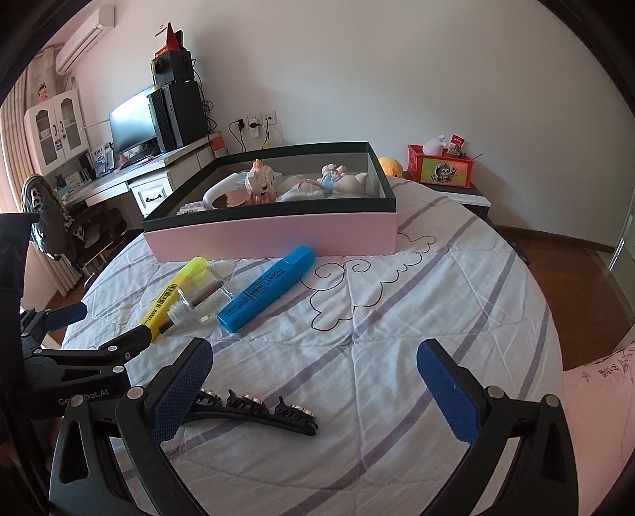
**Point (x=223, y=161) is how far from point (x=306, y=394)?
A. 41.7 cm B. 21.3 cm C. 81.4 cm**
A

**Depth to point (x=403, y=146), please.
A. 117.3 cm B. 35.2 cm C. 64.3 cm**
A

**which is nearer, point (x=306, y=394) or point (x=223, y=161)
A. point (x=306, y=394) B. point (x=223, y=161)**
A

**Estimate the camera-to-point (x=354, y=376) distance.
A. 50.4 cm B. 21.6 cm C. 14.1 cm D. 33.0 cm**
C

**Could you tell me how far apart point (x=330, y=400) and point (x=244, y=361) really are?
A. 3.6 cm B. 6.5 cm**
B

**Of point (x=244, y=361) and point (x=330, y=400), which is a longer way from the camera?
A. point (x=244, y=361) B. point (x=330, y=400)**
A

